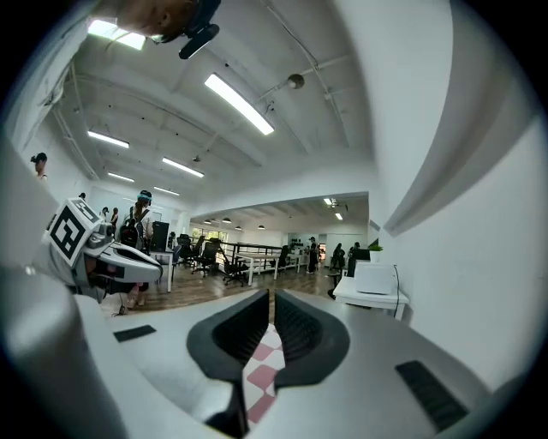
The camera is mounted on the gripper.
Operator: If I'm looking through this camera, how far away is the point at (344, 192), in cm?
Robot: About 212.5 cm from the camera.
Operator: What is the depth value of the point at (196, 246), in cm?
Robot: Estimated at 427.7 cm.
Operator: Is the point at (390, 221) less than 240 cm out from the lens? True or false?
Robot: true
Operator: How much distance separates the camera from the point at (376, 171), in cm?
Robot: Close to 174.5 cm.
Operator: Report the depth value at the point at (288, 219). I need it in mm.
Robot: About 5437 mm.
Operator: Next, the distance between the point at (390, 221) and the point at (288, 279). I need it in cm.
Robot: approx 347.9 cm
